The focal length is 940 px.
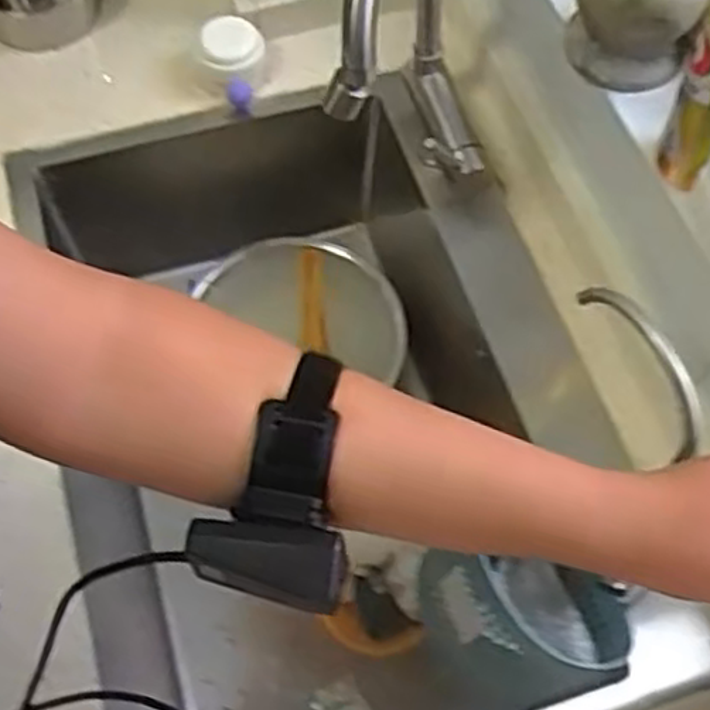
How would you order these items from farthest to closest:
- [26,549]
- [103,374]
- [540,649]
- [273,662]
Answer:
[273,662] → [26,549] → [540,649] → [103,374]

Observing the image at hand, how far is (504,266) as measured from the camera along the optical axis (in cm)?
90.2

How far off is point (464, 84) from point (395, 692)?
0.61m

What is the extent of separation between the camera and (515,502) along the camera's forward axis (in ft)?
1.36

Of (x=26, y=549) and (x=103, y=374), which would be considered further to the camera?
(x=26, y=549)

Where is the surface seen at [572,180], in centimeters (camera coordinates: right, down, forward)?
(19.9, -16.0, 85.3)

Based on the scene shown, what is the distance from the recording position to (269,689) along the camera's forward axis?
0.89m

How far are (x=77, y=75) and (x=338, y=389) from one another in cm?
64.8

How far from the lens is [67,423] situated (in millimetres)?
416

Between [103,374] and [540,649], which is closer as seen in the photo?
[103,374]

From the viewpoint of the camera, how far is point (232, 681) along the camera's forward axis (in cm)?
89.3

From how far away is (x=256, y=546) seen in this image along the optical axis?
414 millimetres

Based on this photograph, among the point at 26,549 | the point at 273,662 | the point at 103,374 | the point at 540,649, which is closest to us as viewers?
the point at 103,374

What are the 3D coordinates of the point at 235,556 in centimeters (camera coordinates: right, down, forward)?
(-5.2, 8.8, 41.5)

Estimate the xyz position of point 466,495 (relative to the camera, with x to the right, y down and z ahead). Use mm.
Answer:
(49, 62, 418)

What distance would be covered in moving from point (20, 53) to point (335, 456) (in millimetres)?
701

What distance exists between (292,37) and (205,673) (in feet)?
2.10

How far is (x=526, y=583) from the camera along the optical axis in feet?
2.38

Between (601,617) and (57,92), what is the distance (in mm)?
698

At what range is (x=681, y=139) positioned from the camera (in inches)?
27.57

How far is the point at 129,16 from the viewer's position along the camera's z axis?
95.8 centimetres

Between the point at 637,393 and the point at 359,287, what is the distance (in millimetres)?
333

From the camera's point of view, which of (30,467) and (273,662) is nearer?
(30,467)
